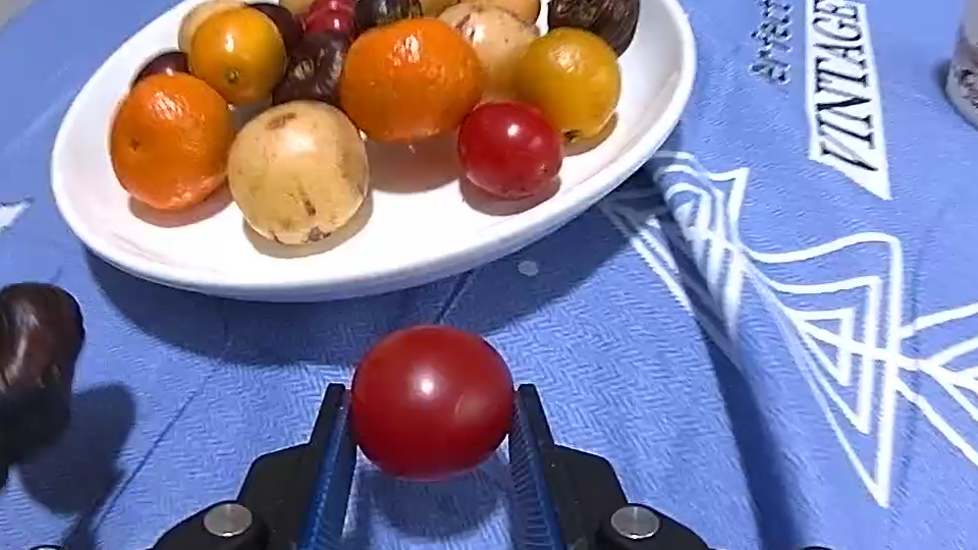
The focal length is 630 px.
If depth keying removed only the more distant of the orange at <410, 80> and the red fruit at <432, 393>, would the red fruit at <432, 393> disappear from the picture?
No

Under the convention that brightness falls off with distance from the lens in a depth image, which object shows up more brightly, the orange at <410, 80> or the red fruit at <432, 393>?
The red fruit

